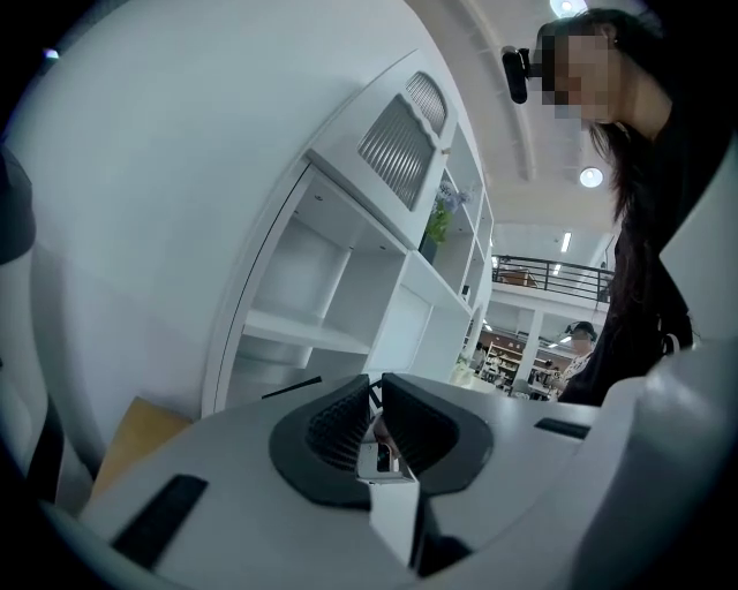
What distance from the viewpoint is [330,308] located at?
538mm

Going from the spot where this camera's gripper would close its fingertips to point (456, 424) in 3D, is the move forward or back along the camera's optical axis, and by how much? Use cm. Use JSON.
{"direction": "back", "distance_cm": 5.6}

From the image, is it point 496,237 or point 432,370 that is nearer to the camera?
point 432,370

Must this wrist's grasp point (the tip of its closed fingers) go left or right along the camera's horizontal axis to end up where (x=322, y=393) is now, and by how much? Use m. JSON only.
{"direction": "left", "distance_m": 0.033}

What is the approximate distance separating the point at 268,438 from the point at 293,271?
1.525 ft

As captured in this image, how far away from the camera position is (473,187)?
76.7cm

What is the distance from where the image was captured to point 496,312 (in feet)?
15.591

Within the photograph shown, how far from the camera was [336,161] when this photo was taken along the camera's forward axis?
224mm

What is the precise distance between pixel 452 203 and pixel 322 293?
471 millimetres

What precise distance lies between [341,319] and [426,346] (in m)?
0.708

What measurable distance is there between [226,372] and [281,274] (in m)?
0.302

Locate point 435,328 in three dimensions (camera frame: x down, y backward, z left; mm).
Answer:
(218, -994, -387)

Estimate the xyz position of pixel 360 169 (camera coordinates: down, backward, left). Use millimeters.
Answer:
(-205, -255, 17)

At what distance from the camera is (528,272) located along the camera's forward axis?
12.659 ft

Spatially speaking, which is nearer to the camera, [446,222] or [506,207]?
[446,222]

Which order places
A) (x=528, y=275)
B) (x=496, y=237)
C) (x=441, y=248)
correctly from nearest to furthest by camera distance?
(x=441, y=248)
(x=528, y=275)
(x=496, y=237)

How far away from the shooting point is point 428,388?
81mm

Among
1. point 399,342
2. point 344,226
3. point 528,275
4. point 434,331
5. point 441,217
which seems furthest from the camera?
point 528,275

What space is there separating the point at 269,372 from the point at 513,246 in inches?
261.80

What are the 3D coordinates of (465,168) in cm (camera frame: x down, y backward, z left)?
(-61.9, -69.6, -47.1)

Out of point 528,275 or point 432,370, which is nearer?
point 432,370

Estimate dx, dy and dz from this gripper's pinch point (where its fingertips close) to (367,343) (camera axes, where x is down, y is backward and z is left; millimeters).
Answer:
(64, -277, 16)

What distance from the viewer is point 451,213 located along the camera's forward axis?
474mm

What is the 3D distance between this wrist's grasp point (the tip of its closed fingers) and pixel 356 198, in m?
0.277

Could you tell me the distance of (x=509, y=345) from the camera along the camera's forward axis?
14.706ft

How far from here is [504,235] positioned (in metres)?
4.727

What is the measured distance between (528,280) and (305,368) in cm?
562.7
